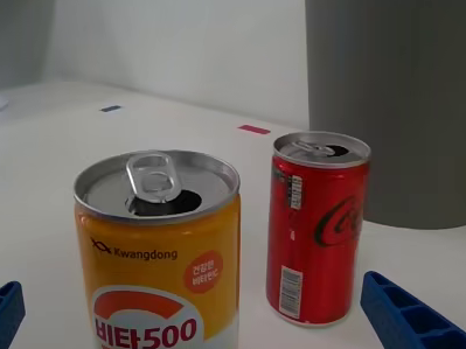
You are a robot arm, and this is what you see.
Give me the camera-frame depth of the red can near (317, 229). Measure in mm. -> 241 millimetres.
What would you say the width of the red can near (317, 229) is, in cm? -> 4.9 centimetres.
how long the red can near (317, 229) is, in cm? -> 11.3 centimetres.
